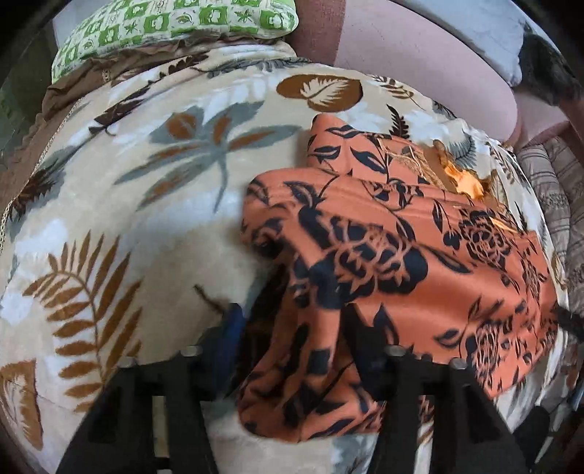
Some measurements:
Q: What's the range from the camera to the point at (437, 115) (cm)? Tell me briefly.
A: Roughly 31.4 cm.
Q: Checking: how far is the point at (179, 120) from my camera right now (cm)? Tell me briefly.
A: About 18.7 cm.
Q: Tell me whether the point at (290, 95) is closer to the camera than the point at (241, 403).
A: no
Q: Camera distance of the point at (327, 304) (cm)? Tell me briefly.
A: It's roughly 9.8 cm from the lens.
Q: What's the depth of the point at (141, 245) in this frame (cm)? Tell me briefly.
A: Estimated at 14.0 cm.
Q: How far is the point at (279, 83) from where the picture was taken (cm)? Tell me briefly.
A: Roughly 24.2 cm.
